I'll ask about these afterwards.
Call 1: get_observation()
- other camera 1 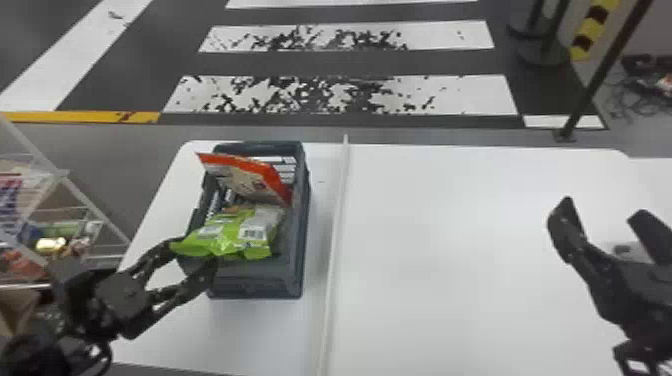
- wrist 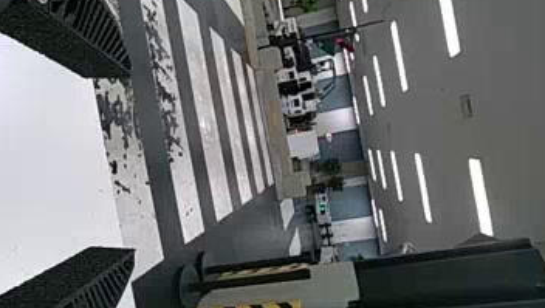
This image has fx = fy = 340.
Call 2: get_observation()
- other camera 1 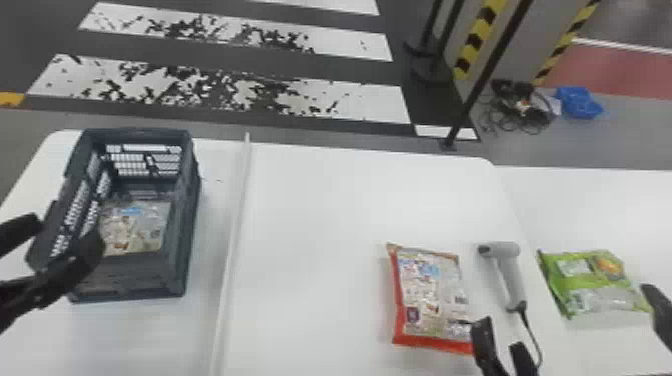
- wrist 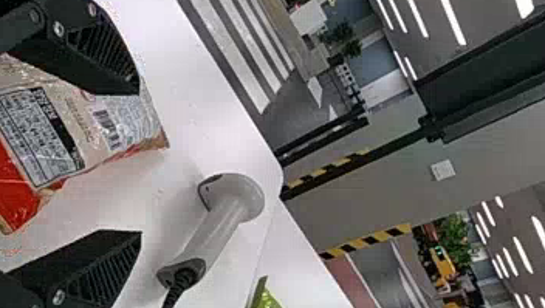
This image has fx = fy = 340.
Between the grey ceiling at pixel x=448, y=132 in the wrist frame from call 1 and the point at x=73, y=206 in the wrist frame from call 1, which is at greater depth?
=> grey ceiling at pixel x=448, y=132 in the wrist frame from call 1
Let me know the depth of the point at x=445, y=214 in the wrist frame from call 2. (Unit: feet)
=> 7.9
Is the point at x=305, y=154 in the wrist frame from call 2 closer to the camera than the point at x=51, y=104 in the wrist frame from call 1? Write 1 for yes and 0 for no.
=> 0
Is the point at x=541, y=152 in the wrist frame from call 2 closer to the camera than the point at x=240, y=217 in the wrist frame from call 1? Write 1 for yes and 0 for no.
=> 1
